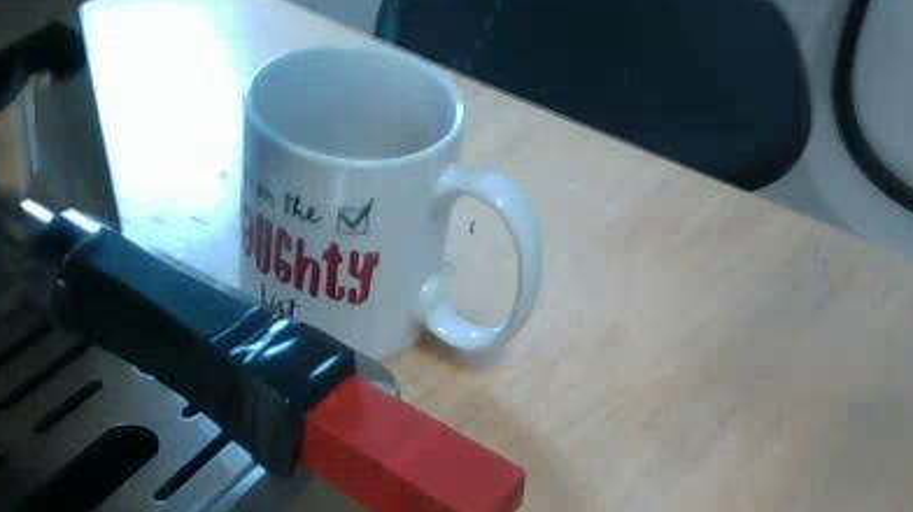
Question: Jaw opening for the white mug, in inches? Reply in plain English.
Answer: The span of the white mug from edge to edge is 4.1 in.

Question: Could you estimate how far the white mug is from the camera, in inches? Reply in plain English.
Answer: Measured from the camera, the white mug is 19.3 in away.

